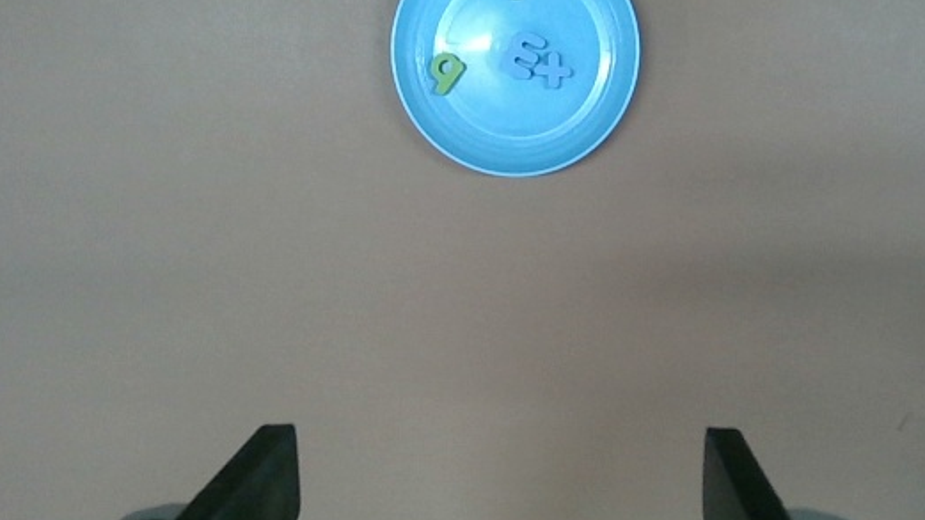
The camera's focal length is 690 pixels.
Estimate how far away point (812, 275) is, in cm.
60.5
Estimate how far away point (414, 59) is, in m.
0.562
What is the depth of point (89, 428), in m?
0.633
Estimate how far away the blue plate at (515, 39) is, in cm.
55.5
